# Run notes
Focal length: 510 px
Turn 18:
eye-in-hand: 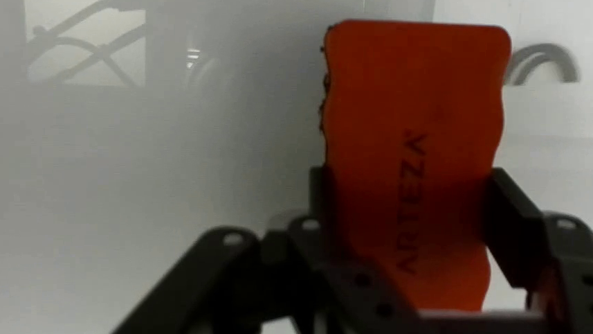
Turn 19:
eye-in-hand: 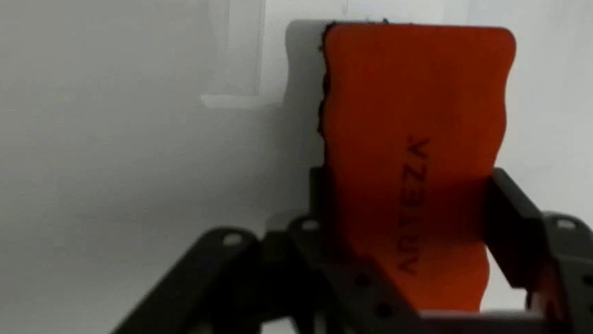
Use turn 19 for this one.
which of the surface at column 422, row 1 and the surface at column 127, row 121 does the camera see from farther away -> the surface at column 422, row 1
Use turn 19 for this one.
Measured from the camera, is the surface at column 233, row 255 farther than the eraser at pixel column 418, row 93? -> no
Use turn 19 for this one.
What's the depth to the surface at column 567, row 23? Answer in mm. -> about 212 millimetres
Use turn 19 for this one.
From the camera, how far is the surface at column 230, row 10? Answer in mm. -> about 146 millimetres
